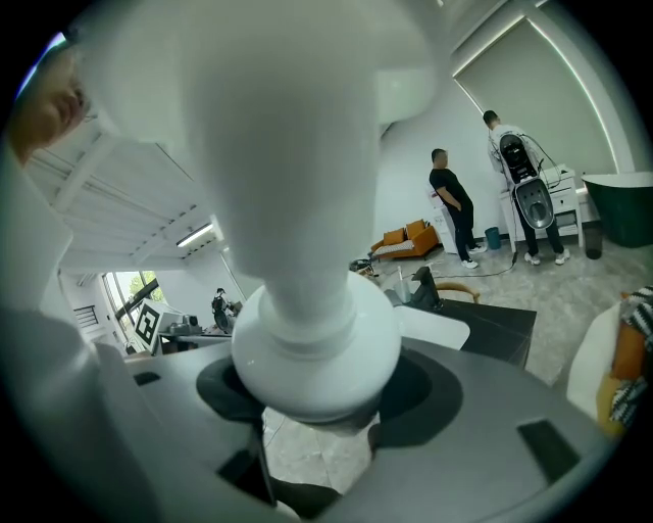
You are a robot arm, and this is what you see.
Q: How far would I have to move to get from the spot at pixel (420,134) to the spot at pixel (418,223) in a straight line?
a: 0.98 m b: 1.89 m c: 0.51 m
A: b
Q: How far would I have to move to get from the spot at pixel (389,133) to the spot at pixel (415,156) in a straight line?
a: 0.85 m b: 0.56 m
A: a
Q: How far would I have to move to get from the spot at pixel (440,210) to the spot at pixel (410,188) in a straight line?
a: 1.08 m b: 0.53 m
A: a
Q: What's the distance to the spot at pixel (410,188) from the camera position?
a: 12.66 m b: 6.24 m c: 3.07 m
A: c
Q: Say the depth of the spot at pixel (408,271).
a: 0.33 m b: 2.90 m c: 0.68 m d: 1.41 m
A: b
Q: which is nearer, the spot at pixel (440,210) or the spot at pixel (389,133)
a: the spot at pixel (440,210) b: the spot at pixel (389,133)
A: a
